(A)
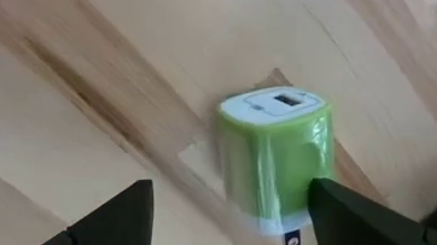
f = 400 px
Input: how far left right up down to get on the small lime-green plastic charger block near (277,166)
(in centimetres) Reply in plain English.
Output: Jog 0.9 cm right and 1.0 cm up.
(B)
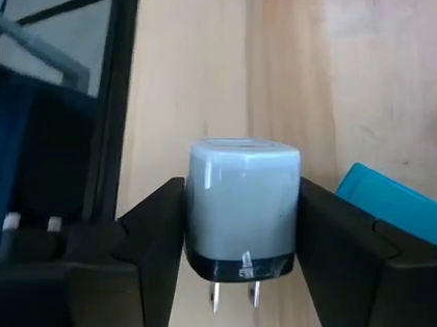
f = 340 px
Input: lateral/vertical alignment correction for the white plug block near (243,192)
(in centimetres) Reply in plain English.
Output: 0.3 cm left and 1.4 cm up, roughly.
